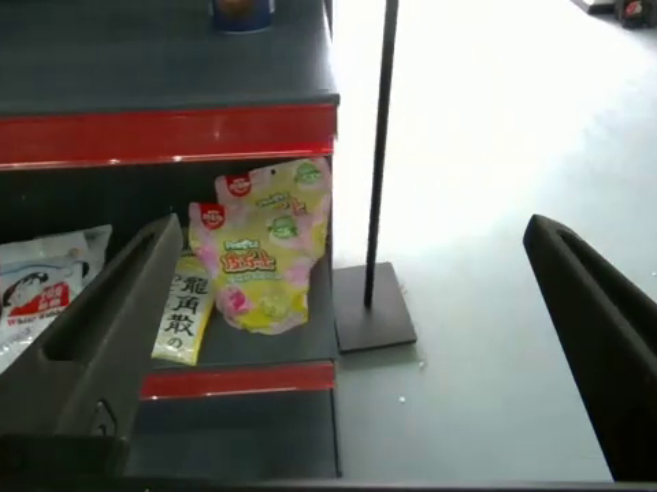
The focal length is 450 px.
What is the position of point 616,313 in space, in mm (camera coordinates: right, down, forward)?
(56, 13, 89)

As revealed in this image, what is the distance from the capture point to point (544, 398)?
1167 millimetres

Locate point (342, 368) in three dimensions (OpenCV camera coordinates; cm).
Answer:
(3.9, 33.1, 121.1)

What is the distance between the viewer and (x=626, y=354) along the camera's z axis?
8.3cm

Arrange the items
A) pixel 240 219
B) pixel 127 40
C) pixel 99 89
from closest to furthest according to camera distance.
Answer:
pixel 99 89
pixel 127 40
pixel 240 219

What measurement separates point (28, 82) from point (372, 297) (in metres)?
1.075

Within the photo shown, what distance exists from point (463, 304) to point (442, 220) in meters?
0.355

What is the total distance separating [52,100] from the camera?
1.156 ft

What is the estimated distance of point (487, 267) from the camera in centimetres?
145.6

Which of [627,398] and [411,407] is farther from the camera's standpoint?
[411,407]

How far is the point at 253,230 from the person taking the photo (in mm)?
605

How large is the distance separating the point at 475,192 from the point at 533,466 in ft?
3.164

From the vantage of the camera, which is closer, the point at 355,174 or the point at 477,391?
the point at 477,391

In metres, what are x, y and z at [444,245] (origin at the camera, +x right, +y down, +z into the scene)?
(0.389, -0.001, 1.519)

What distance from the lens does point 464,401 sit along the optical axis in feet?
3.816

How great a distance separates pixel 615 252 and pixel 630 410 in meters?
1.681

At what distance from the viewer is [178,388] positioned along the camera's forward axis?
0.663m

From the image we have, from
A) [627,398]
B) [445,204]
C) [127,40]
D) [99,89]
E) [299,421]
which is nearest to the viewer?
[627,398]

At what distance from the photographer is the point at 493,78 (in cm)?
222.0

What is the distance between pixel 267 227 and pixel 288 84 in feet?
0.846

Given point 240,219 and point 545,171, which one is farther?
point 545,171

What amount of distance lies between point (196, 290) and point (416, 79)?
1850 millimetres

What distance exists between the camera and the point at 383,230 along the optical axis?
156.6cm
